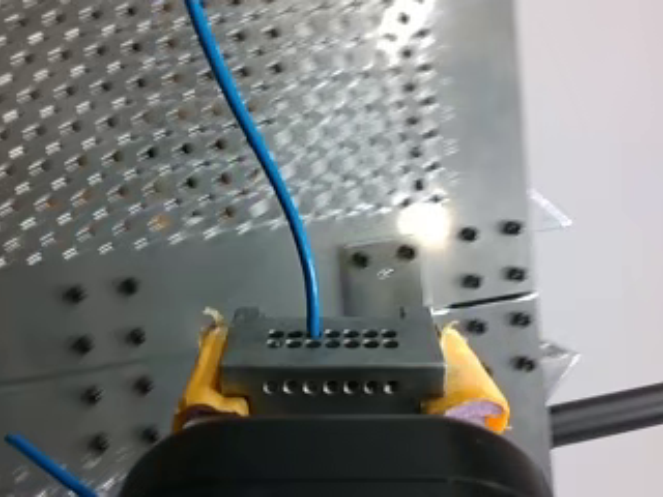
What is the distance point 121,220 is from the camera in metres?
0.365

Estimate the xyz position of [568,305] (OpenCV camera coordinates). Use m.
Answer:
(0.168, 0.040, 0.444)

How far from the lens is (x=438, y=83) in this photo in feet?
1.280

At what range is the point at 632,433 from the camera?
46.2 centimetres

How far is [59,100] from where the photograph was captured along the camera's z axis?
0.355 meters

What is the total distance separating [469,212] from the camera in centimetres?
39.9

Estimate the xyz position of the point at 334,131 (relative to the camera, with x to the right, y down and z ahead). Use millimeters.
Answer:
(2, -71, 382)

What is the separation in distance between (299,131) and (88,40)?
12.9cm

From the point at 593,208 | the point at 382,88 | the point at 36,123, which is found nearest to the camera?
the point at 36,123

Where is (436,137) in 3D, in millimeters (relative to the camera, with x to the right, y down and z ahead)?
(65, -69, 392)

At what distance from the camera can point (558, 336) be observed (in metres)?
0.449

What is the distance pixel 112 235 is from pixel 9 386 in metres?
0.107

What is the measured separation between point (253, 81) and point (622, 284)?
0.291m

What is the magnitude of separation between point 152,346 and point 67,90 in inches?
6.14

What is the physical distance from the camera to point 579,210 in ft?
1.414

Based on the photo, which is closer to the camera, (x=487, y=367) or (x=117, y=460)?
(x=117, y=460)

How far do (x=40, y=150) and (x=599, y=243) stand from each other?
0.365 m

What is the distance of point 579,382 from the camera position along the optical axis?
1.504ft

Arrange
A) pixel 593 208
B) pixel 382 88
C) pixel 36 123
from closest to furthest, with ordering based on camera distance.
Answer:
pixel 36 123 → pixel 382 88 → pixel 593 208

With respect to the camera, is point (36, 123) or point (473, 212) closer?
point (36, 123)

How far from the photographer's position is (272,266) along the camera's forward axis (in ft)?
1.250

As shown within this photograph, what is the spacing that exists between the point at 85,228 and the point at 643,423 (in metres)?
0.411

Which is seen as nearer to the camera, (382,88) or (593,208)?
(382,88)
